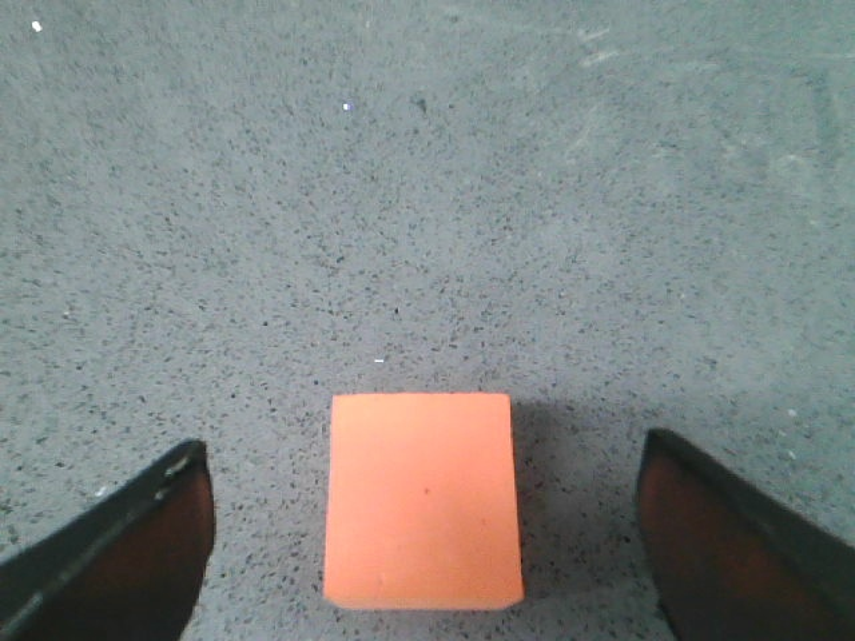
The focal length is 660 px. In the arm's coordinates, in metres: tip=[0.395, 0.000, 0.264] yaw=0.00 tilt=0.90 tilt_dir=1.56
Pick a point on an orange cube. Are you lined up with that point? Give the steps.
Orange cube: pixel (422, 528)
Spot straight below the gripper: (437, 571)
Gap right in the picture ≈ -0.004 m
Gap up in the picture ≈ 0.013 m
Picture right, in the arm's axes = (cos(yaw), sin(yaw)) = (cos(0.00), sin(0.00)) = (1.000, 0.000)
Picture up, in the arm's axes = (-sin(yaw), cos(yaw)) = (0.000, 1.000)
Move = gap right × picture right + gap up × picture up = -0.004 × (1.000, 0.000) + 0.013 × (0.000, 1.000) = (-0.004, 0.013) m
New position = tip + move = (0.395, 0.000) + (-0.004, 0.013) = (0.391, 0.013) m
Length of the move = √((-0.004)² + 0.013²) = 0.014 m
Lined up (within 0.02 m)? 0.014 < 0.02, so yes
